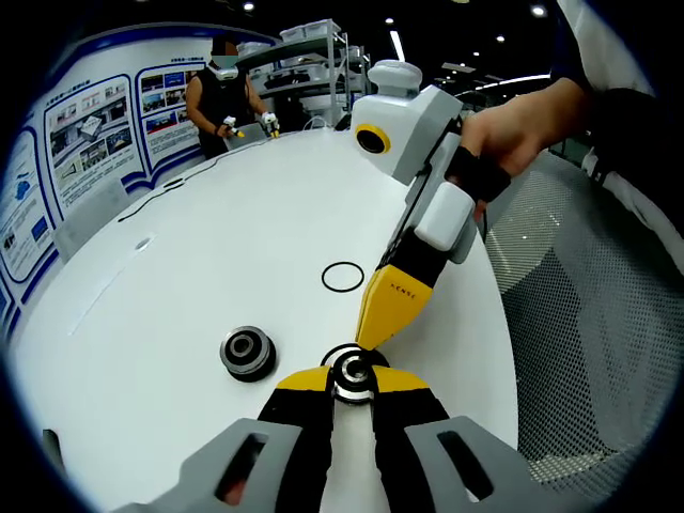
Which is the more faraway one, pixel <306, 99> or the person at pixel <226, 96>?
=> Pixel <306, 99>.
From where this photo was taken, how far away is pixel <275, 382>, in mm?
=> 145 millimetres.
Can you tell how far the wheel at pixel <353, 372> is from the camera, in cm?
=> 13.4 centimetres.
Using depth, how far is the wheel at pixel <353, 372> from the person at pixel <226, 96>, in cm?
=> 161.8 centimetres.
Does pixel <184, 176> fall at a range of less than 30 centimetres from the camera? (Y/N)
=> N.
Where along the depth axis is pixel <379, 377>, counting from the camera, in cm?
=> 9.4 centimetres.
